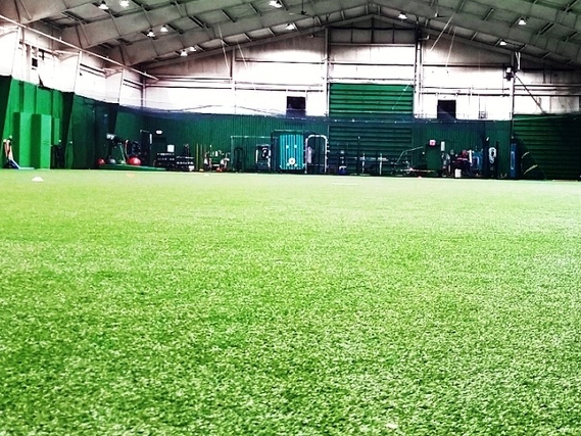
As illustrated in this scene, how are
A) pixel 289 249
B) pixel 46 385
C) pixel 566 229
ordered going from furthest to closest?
1. pixel 566 229
2. pixel 289 249
3. pixel 46 385

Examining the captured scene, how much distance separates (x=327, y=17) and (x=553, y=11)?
10704 millimetres

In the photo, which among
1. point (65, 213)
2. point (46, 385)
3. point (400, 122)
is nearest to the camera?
point (46, 385)

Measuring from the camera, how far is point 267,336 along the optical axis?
4.83ft

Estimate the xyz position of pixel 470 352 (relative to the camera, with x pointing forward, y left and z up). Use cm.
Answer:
(132, -37, -27)

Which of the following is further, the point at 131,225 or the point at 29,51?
the point at 29,51

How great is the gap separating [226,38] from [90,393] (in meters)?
29.9

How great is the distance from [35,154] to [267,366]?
24.9m

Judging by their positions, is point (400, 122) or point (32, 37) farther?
point (400, 122)

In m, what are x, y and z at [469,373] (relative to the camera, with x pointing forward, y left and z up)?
(1.20, -0.33, -0.28)

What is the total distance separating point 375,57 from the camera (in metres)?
30.5

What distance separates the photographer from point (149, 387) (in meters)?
1.15

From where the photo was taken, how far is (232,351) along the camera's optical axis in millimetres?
1364

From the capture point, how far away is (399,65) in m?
30.3

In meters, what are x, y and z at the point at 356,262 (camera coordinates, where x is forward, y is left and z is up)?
(2.57, -0.26, -0.17)

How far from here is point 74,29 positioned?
25839mm

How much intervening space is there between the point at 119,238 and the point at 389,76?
93.5 ft

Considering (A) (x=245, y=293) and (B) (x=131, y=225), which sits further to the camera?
(B) (x=131, y=225)

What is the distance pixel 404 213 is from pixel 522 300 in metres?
3.45

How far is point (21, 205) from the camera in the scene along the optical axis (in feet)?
17.6

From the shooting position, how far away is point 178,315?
1.69 meters

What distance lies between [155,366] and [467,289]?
3.54 ft

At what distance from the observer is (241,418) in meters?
1.01
